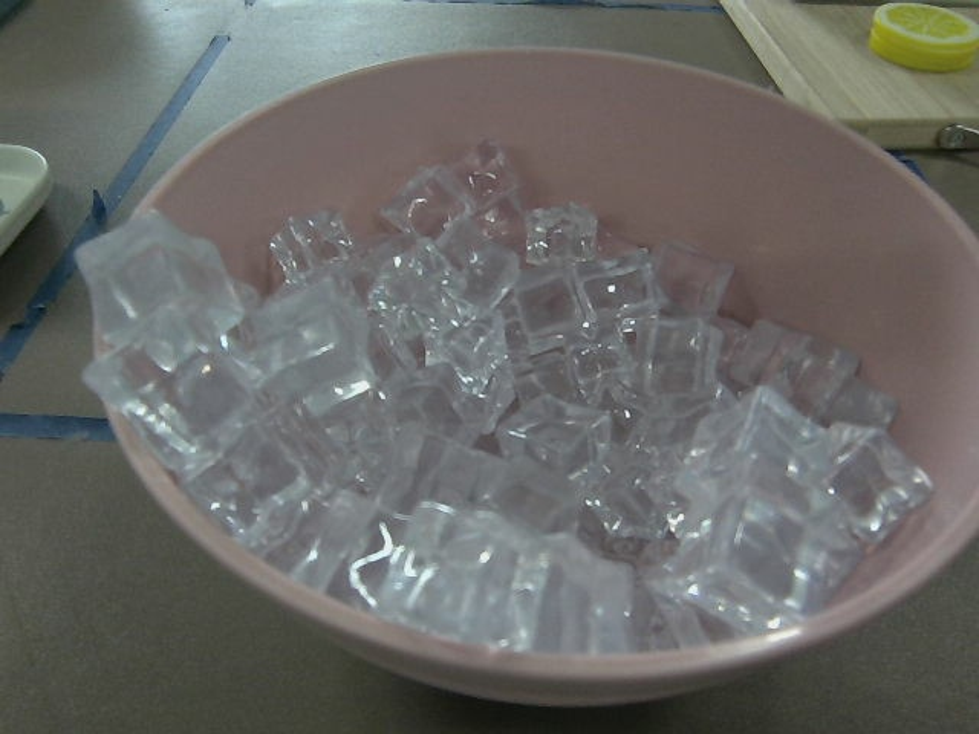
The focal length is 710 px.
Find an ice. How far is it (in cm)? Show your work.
Position in the image: (559, 230)
Endpoints: (527, 235), (596, 232)
Size in the image = sqrt((596 - 527)^2 + (235 - 232)^2) = 69 px
True size: about 2.3 cm
Distance from the camera = focal length * true size / size in the image = 710 * 2.3 / 69 = 23.7 cm
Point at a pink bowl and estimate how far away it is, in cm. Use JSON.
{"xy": [848, 251], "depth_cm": 20.3}
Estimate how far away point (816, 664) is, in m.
0.20
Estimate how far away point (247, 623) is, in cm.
20.2
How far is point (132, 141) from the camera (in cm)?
37.7
